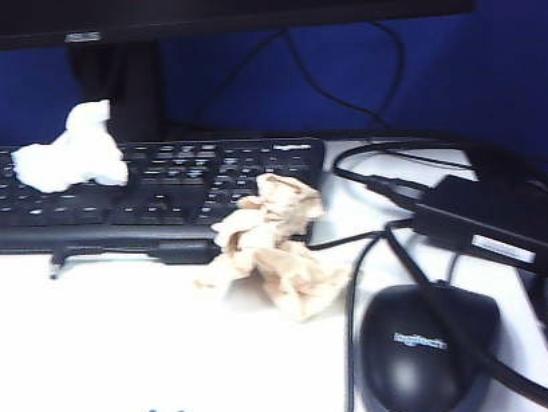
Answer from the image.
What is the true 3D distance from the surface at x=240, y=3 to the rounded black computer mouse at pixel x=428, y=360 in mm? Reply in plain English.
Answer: Around 311 millimeters.
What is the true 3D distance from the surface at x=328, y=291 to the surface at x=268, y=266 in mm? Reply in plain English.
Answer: Around 37 millimeters.
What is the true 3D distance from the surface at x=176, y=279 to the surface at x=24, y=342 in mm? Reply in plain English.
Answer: Around 100 millimeters.
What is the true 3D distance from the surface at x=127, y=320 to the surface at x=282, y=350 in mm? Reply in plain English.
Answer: Around 97 millimeters.
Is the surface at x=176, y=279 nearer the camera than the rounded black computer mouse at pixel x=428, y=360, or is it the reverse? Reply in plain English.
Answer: The nearer one is the rounded black computer mouse at pixel x=428, y=360.
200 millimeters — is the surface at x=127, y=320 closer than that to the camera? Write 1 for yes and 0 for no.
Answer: 0
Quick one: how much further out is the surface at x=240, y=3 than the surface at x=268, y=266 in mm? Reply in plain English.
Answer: 110 millimeters farther.
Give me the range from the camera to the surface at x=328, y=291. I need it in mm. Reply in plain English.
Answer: Roughly 351 millimeters from the viewpoint.
